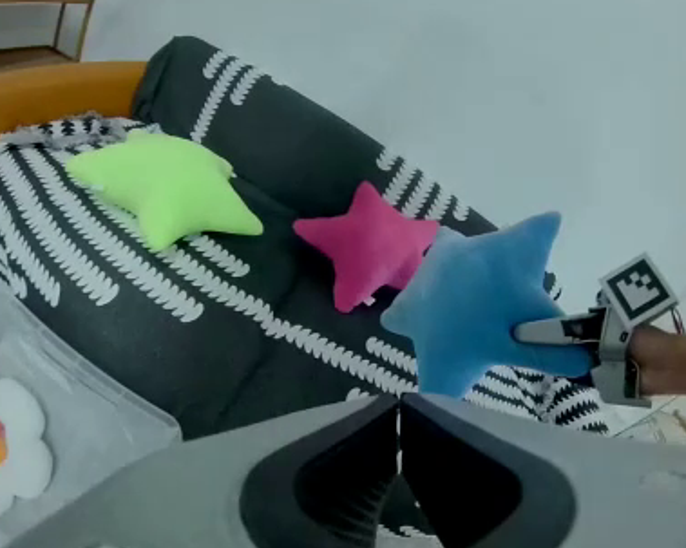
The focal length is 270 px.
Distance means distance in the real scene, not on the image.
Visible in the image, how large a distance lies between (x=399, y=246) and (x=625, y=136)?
0.80 metres

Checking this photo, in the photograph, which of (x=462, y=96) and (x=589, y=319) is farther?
(x=462, y=96)

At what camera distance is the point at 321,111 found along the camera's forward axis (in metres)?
0.72

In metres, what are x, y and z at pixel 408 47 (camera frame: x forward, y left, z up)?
(0.586, -0.148, 0.611)

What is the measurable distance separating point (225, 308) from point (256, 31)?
80.0 centimetres

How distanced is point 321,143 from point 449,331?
2.026ft

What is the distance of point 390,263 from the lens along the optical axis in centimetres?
61.9

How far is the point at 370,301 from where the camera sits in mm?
633

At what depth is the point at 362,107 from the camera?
70.8 centimetres

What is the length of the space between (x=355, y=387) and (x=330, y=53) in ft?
2.78

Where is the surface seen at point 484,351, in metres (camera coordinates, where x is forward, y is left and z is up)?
(0.324, -0.183, -0.107)

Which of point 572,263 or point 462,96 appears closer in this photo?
point 462,96

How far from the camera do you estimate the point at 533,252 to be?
12.69 inches

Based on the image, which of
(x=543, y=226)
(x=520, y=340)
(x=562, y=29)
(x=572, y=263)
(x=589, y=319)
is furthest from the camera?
(x=572, y=263)

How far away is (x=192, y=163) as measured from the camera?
1.571 feet

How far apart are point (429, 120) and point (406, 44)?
223 mm

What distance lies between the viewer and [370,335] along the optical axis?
586 millimetres

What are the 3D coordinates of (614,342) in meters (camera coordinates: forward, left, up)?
(0.189, -0.269, -0.076)

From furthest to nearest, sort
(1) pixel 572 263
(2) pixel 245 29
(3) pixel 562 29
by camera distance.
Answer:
(1) pixel 572 263 → (2) pixel 245 29 → (3) pixel 562 29

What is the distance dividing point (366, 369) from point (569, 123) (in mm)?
860

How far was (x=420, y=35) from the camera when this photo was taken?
558mm

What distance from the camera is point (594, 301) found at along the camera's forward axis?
0.81 m
